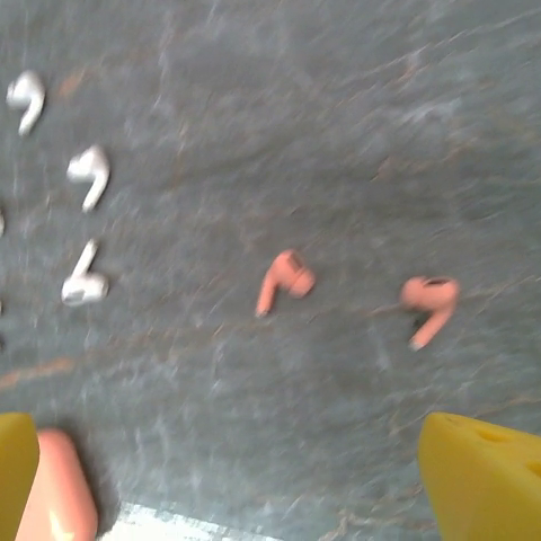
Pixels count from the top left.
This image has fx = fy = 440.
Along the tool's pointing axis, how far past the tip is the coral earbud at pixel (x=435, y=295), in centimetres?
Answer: about 9.2 cm
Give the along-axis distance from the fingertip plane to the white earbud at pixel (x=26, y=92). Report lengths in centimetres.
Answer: about 21.4 cm
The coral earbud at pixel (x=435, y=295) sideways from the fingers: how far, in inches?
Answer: 3.5 in right
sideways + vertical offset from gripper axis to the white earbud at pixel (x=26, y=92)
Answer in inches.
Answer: 4.7 in left, then 2.0 in up
